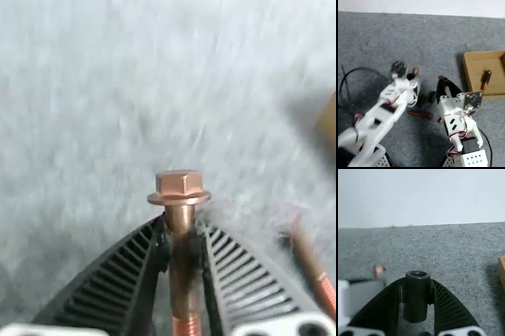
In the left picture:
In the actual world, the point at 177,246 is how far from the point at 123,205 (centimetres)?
8.5

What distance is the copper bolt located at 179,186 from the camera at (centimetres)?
13.2

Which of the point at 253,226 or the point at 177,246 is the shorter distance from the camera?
point at 177,246

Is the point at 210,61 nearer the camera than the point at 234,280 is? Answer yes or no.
No

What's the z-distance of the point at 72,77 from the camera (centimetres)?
25.9

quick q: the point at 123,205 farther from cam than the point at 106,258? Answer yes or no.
Yes

